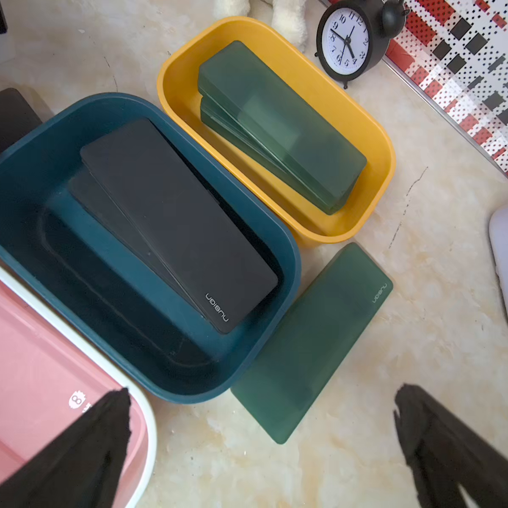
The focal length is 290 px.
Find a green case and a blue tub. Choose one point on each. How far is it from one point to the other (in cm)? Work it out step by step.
Green case: at (321, 327), depth ≈ 29.2 cm
Blue tub: at (36, 226), depth ≈ 26.8 cm
Offset in the image plane ≈ 29.0 cm
Depth offset = 29.2 − 26.8 = 2.4 cm
Straight-line distance = √(offset in the image plane² + depth offset²) = √(29.0² + 2.4²) = 29.1 cm
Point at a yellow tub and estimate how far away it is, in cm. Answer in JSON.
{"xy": [236, 28], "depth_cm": 32.5}
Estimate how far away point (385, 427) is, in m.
0.306
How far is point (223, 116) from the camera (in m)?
0.318
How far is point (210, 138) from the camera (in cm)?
34.4
